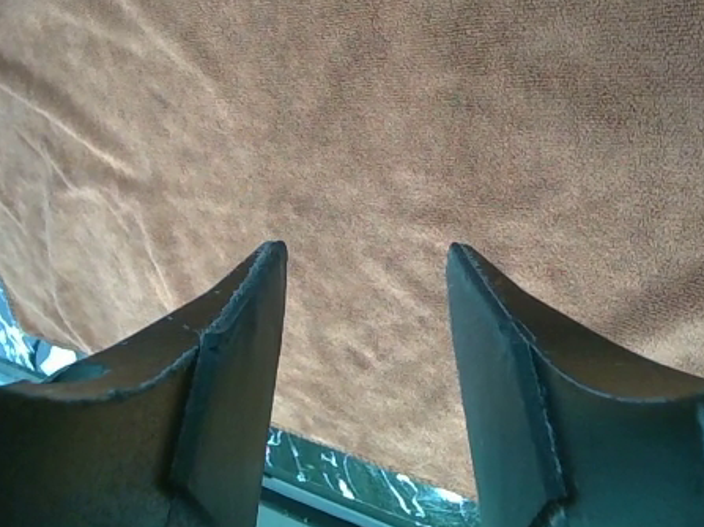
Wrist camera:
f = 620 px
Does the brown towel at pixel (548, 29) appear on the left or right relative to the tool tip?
Right
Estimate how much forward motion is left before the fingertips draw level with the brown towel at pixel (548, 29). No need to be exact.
7 cm
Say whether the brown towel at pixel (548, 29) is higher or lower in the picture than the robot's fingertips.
Higher
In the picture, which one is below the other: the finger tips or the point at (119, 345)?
The point at (119, 345)
